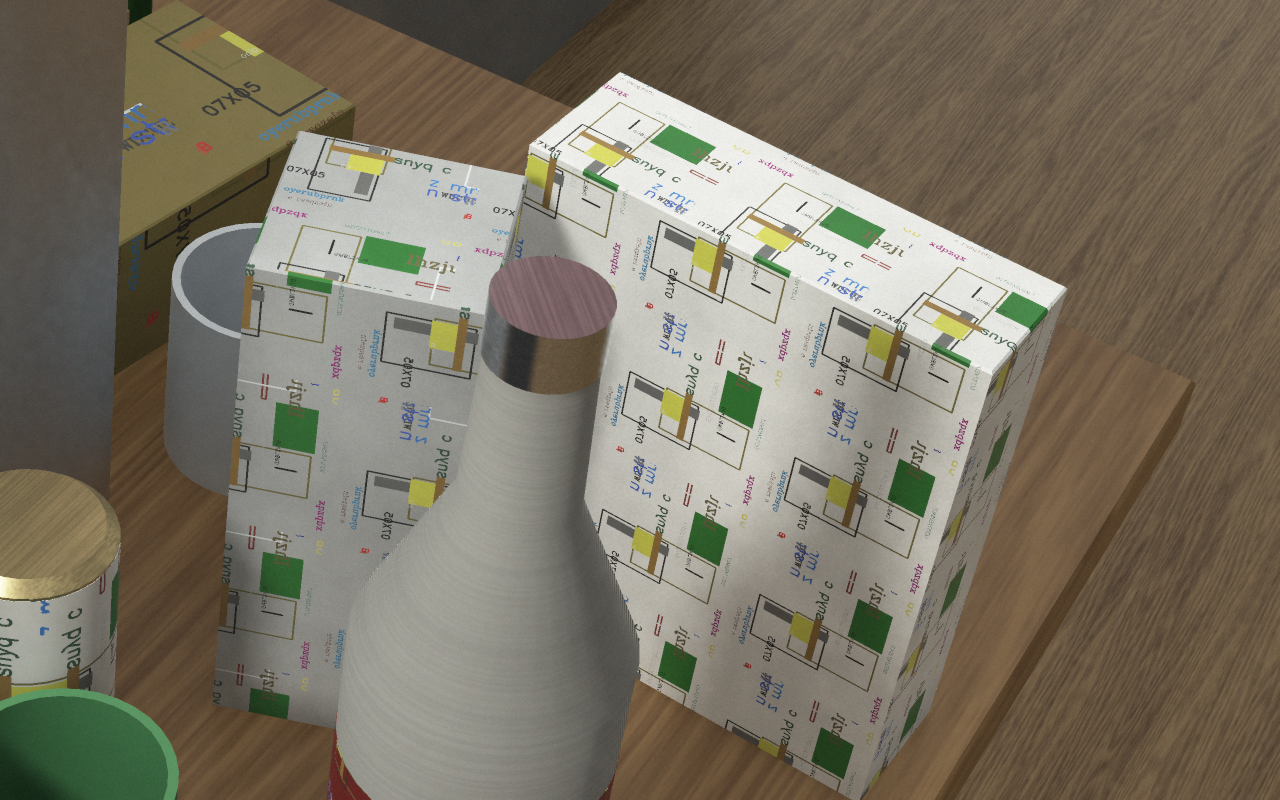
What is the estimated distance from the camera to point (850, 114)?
112.35 inches

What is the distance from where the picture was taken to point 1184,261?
2751 millimetres

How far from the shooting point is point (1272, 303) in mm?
2721

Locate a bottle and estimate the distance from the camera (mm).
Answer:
(500,584), 677 mm

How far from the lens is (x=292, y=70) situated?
3.615 feet

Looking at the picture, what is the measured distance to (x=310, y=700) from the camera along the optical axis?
36.42 inches

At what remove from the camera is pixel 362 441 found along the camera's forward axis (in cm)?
84.7

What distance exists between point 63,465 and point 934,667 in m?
0.302

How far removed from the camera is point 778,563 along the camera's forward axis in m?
0.904

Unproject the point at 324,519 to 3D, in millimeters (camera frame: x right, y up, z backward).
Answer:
(-99, -37, -871)

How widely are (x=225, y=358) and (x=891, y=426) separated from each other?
9.91 inches

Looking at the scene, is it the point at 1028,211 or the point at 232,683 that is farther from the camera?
the point at 1028,211

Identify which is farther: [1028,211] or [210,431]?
[1028,211]

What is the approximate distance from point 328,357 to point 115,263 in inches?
5.17

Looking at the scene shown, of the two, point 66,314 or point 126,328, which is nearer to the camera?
point 66,314

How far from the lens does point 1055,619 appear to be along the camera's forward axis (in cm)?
104.1

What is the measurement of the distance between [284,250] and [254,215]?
0.260 m

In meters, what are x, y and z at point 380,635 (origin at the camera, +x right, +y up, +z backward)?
(-0.065, -0.059, -0.697)
